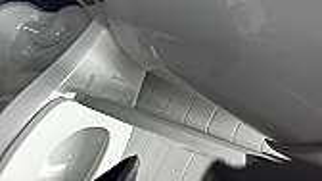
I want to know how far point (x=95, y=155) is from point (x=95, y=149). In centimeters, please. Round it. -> ~2 cm
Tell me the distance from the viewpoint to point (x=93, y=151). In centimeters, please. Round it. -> ~53 cm
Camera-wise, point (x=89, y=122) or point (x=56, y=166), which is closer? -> point (x=89, y=122)
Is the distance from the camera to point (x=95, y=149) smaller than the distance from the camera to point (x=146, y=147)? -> yes
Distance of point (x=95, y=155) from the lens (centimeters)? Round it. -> ~54 cm
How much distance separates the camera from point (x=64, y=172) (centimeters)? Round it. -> ~51 cm
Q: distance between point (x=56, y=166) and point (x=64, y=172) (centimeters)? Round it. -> ~4 cm
